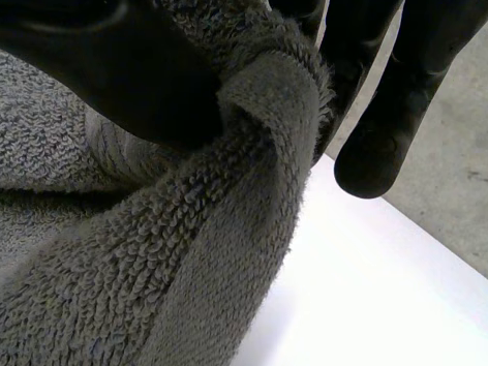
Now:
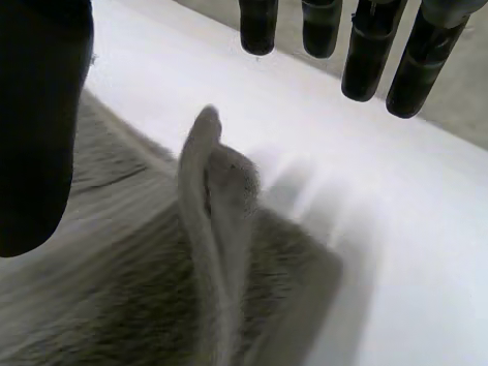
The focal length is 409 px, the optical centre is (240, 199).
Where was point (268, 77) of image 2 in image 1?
[313, 187]
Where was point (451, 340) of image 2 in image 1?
out of view
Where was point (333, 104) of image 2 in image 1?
[364, 221]
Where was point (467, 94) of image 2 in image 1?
[477, 227]
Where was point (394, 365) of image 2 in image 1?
out of view
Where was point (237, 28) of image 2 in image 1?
hidden
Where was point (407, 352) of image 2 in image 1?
out of view
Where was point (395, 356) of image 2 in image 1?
out of view
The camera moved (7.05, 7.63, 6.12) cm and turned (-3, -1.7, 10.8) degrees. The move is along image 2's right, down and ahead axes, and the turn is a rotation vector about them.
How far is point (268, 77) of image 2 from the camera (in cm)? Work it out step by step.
Match in image 1: (313, 187)
Lens distortion: small
Corrected for the turn = (313, 187) rotated by (3, 1.7, -10.8) degrees = (320, 151)
Shift in y = 151 − 77 = 74 px
Pixels from centre = 151 − 199 = -48 px
Depth = (focal length × move down − pixels from centre × move ahead) / shift = (409 × 7.63 − (-48) × 6.12) / 74 = (3120.67 − (-293.76)) / 74 = 3414.43 / 74 = 46.1 cm
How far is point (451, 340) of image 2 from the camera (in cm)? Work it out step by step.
Match in image 1: out of view, so can't triangulate
Estimated depth ≈ 23.0 cm
